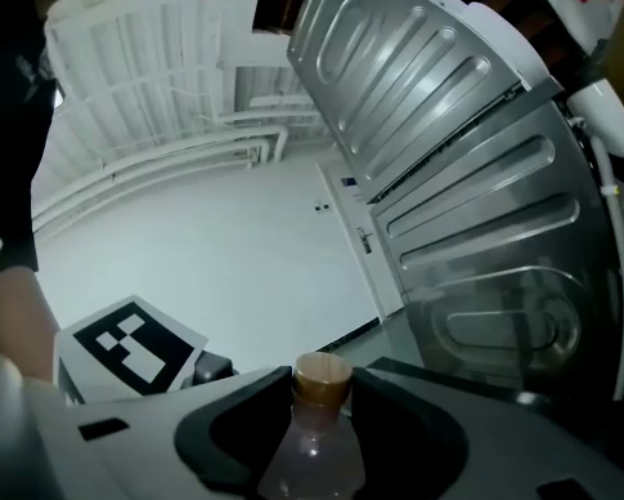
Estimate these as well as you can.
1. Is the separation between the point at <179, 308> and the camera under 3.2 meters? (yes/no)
yes
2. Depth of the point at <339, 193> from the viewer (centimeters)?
228.8 centimeters
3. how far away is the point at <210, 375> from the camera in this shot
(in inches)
3.6 inches
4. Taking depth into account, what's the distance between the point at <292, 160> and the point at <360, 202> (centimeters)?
96.3 centimeters
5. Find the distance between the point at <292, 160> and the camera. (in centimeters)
225.9 centimeters
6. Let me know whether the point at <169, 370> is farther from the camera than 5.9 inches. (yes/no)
no
